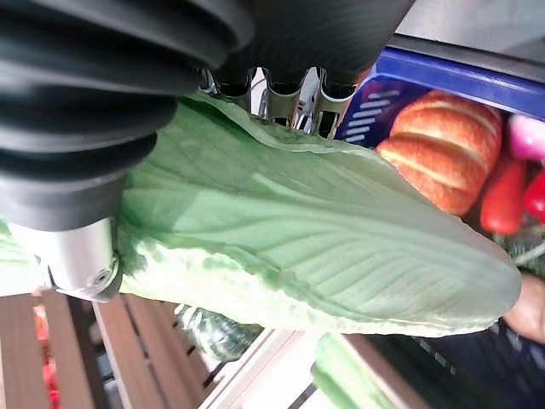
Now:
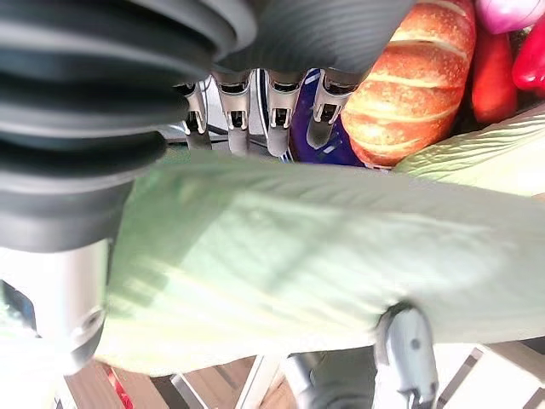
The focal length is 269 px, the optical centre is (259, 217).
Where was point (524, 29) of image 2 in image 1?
[542, 162]
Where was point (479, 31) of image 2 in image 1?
[502, 151]
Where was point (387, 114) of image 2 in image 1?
hidden
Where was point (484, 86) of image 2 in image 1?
[495, 199]
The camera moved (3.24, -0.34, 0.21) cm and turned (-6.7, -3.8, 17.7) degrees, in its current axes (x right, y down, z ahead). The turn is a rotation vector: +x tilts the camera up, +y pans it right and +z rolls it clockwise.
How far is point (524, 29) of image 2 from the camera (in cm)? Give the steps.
Match in image 1: (542, 162)
Lens distortion: too large to triangulate
Depth ≈ 26.9 cm
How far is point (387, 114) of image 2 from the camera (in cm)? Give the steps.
Match in image 1: hidden, so can't triangulate
Depth ≈ 31.1 cm
